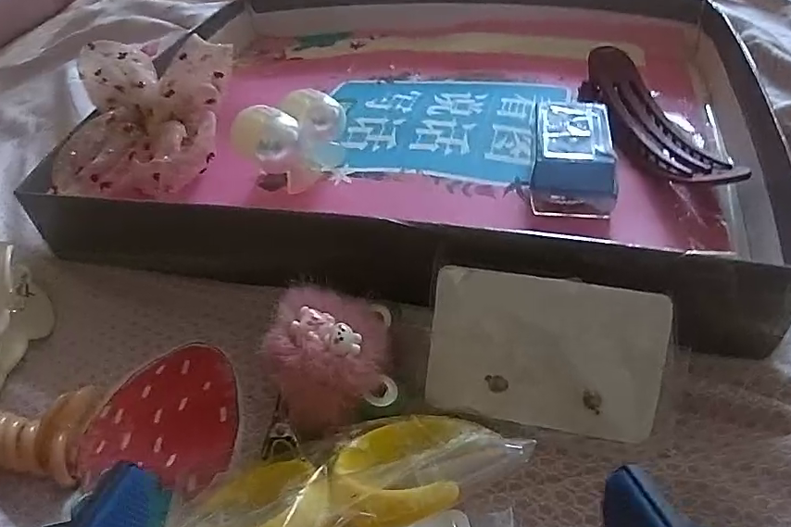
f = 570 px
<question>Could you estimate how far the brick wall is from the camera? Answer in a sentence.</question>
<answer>I can't find the brick wall in this picture.</answer>
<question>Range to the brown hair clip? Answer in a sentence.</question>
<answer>It's about 0.212 metres away.</answer>
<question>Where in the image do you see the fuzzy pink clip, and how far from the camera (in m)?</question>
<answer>(323, 363), 0.141 metres</answer>
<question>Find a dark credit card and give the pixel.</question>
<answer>I don't see a dark credit card.</answer>
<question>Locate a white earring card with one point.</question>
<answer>(546, 356)</answer>
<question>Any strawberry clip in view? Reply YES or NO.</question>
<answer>YES.</answer>
